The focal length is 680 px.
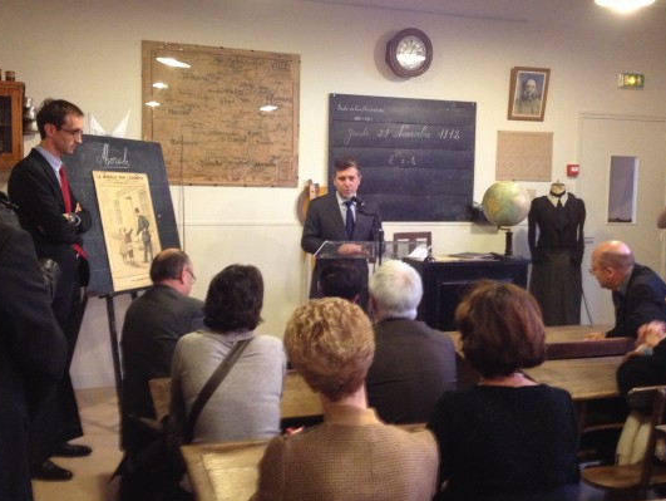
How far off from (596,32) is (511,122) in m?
1.12

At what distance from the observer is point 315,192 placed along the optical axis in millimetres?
4968

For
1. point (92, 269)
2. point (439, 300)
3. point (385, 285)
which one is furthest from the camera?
point (439, 300)

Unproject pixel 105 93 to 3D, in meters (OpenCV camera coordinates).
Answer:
(-1.50, -1.04, 4.45)

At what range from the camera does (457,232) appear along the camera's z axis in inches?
214

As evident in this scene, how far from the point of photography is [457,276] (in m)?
4.80

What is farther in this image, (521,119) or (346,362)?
(521,119)

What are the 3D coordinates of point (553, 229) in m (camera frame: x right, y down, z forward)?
(1.72, -0.17, 5.30)

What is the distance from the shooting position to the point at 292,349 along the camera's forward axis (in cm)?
149

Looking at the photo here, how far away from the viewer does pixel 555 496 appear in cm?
161

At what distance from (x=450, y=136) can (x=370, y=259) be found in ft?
5.77

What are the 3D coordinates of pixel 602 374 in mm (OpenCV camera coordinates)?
(1058, 486, 2680)

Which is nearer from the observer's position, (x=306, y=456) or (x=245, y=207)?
(x=306, y=456)

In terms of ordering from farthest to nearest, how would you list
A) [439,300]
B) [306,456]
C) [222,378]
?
[439,300] > [222,378] > [306,456]

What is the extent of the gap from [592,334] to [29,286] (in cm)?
273

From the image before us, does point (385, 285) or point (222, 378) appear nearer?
point (222, 378)

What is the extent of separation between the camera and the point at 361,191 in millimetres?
5137

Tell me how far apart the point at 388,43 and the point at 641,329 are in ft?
9.92

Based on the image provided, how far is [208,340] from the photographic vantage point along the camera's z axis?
203cm

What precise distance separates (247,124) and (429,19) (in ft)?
5.50

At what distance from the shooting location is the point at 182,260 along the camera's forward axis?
267 cm

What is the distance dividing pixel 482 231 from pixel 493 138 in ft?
2.49

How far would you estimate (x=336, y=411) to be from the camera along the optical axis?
1425 millimetres
